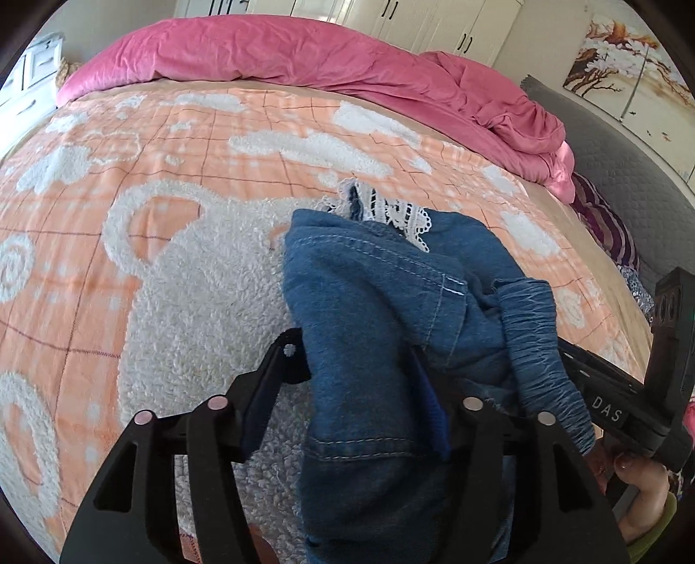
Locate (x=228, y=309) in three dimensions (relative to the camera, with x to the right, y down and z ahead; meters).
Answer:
(-0.061, 0.012, 0.129)

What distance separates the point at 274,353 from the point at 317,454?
4.5cm

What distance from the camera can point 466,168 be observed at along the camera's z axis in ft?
1.33

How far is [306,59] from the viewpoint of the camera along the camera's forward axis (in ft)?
1.48

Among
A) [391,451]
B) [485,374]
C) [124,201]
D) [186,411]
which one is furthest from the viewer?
[124,201]

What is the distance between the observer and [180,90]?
1.056ft

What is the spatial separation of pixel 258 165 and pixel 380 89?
0.51 metres

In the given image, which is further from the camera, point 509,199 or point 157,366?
point 509,199

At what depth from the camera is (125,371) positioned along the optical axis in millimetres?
89

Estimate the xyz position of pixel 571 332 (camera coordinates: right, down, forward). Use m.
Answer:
(0.259, 0.053, 0.219)

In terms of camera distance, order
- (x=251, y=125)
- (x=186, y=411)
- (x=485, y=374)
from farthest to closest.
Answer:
1. (x=251, y=125)
2. (x=485, y=374)
3. (x=186, y=411)

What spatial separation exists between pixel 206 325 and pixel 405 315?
96 millimetres

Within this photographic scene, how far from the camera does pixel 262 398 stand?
0.258 feet

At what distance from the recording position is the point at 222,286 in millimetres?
136

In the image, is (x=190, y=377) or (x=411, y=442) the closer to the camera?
(x=411, y=442)

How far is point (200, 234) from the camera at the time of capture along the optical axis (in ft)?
0.49

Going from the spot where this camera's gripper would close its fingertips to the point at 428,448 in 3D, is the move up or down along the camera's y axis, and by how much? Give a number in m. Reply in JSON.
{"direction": "down", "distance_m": 0.017}

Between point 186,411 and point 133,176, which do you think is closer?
point 186,411

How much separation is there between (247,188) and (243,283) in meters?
0.09

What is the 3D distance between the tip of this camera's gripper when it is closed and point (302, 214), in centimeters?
7.7

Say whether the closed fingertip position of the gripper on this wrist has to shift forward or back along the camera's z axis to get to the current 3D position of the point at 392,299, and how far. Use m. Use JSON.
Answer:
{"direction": "back", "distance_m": 0.019}

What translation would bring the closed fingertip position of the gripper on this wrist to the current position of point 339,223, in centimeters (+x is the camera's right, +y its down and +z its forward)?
(-0.2, -6.6, 0.0)

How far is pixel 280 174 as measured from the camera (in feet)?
0.71

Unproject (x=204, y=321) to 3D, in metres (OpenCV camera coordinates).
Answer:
(-0.071, 0.018, 0.121)

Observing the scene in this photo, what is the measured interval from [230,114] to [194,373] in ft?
1.08

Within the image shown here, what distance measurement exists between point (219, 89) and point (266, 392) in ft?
1.80

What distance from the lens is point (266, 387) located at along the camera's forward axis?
8.4 centimetres
